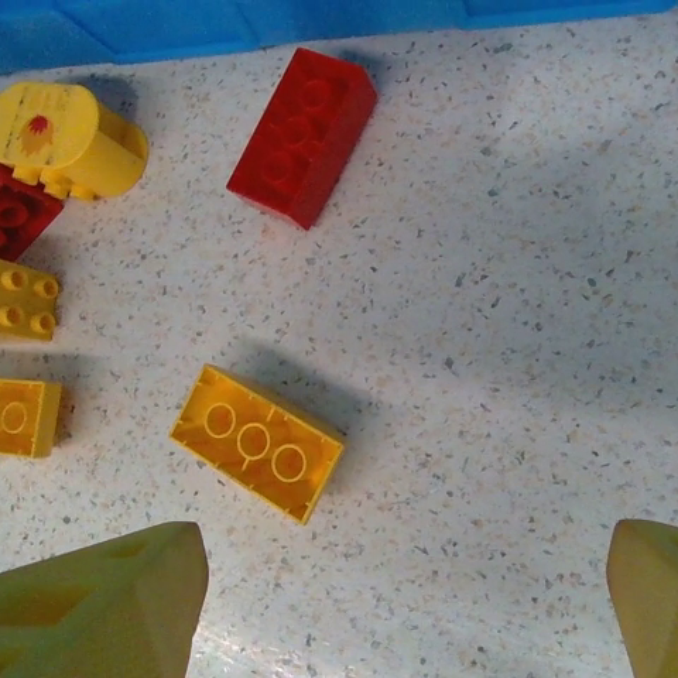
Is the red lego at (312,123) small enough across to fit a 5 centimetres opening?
yes
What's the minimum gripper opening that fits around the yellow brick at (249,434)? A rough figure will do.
3 centimetres
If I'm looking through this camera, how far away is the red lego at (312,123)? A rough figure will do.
21 centimetres
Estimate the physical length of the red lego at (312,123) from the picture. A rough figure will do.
6 centimetres
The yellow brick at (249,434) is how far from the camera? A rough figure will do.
20 centimetres
